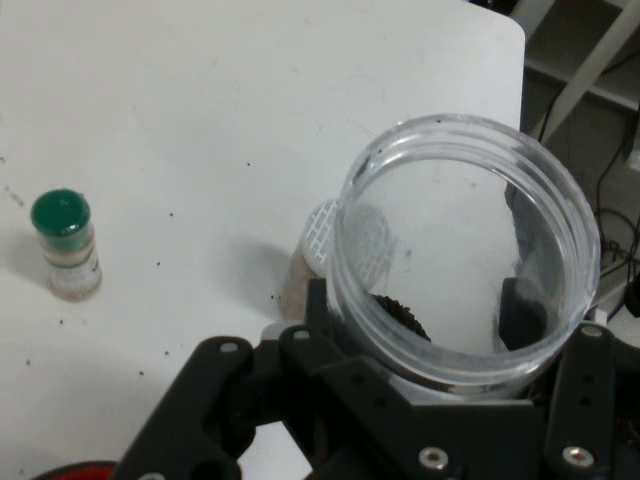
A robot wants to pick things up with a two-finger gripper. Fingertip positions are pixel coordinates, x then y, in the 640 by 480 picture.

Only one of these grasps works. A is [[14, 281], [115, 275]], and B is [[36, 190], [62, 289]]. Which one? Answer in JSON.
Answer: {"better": "B", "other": "misses"}

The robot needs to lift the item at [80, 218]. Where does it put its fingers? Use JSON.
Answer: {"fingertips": [[20, 244], [109, 226]]}

